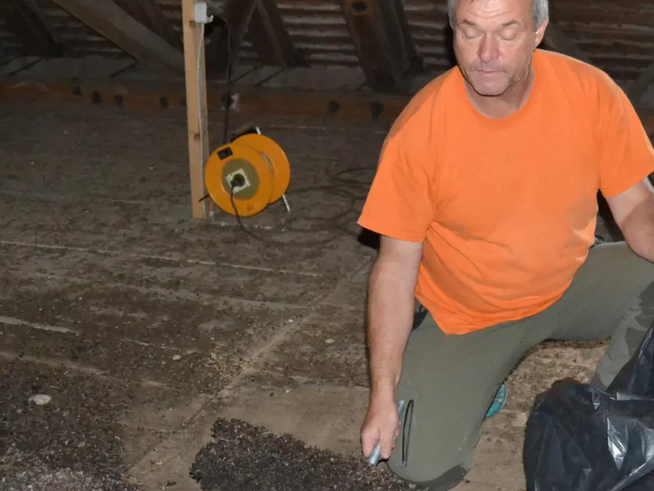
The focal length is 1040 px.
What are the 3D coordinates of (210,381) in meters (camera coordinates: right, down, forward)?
(-0.33, 0.39, 2.93)

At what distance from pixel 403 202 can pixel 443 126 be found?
181 millimetres

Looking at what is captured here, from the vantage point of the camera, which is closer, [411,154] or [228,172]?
[411,154]

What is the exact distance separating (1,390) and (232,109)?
359cm

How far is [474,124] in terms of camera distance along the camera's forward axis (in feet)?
7.17

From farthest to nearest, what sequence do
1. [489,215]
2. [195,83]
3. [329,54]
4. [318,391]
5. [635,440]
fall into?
1. [329,54]
2. [195,83]
3. [318,391]
4. [489,215]
5. [635,440]

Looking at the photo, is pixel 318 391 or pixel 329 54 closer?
pixel 318 391

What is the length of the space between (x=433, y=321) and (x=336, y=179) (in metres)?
2.42

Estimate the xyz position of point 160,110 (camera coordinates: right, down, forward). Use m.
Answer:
(-1.02, -0.83, 6.39)

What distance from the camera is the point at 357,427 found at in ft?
8.67

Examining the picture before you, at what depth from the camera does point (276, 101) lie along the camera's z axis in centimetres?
618

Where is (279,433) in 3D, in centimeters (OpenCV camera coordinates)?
(-12, 48, 262)

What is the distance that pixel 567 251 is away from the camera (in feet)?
7.60

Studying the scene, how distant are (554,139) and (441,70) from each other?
14.6 feet

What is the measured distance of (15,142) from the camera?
5.71 m

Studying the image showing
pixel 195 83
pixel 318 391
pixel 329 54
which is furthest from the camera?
pixel 329 54

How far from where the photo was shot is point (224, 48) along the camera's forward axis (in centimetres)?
640

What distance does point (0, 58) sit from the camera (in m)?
7.28

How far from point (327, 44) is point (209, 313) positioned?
3.46m

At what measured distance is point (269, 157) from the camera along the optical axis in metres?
4.17

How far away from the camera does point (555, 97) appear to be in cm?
222

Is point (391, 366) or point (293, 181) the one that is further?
point (293, 181)

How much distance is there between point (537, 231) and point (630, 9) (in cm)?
360
